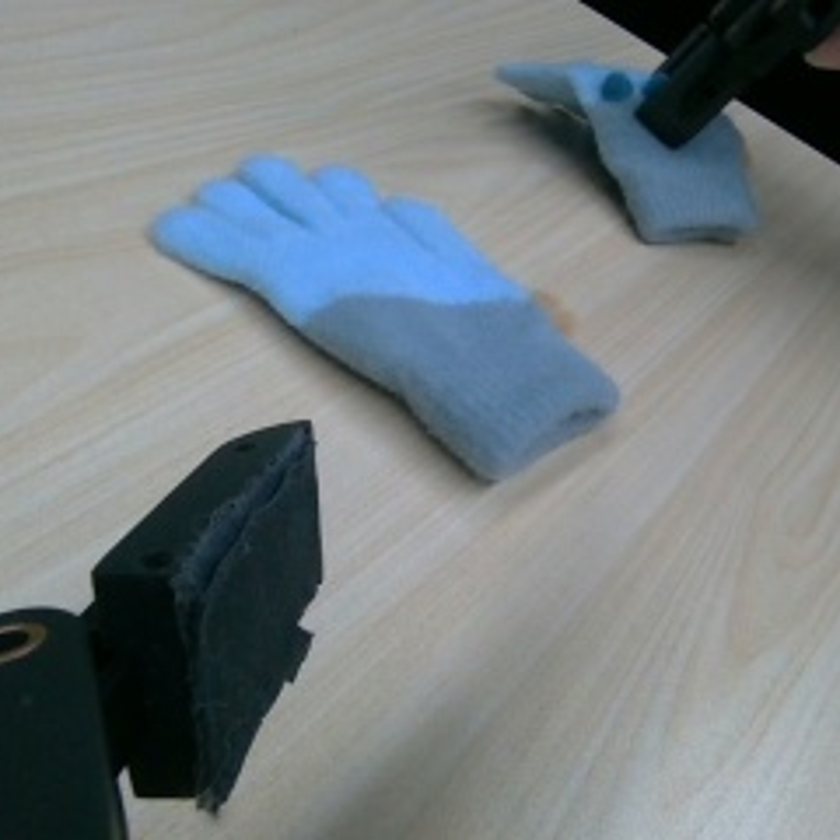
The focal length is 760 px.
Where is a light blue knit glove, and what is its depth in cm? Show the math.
Pixel: (376, 278)
Endpoints: (228, 179), (585, 432)
Size in pixels = √((585 − 228)² + (432 − 179)²) = 438 px
Real size ≈ 13.2 cm
Distance = focal length × real size / size in pixels = 760 × 13.2 / 438 = 22.9 cm
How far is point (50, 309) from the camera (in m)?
0.183
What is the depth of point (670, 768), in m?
0.158
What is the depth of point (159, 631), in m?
0.065
